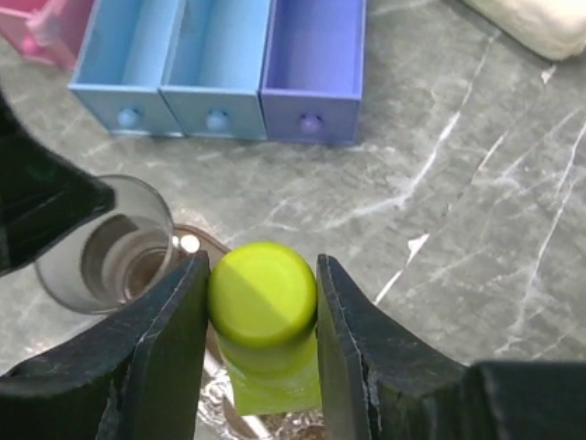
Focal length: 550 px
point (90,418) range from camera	6.1 cm
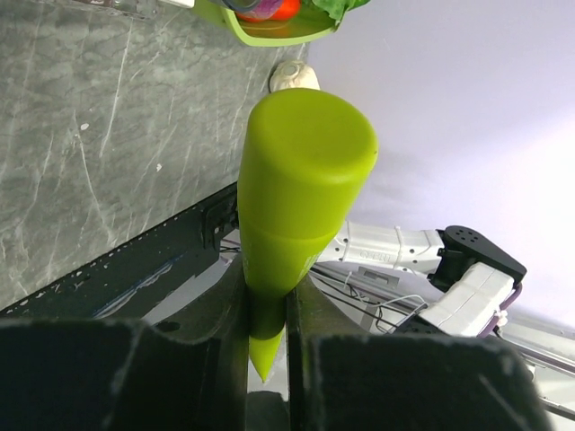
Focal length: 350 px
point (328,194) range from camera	6.8 cm
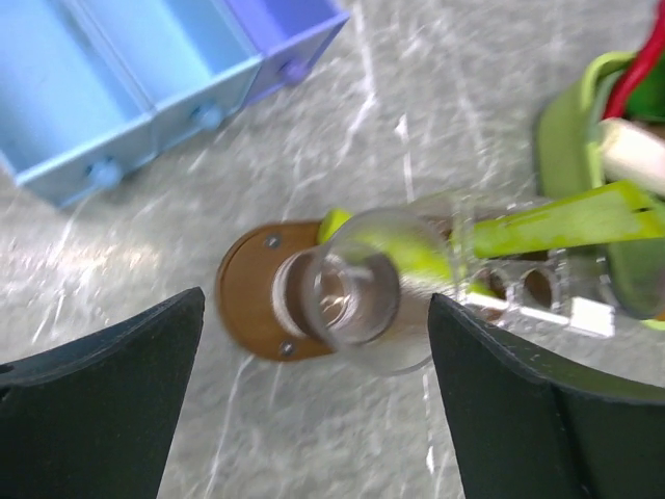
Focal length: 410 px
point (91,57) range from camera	26.9 cm
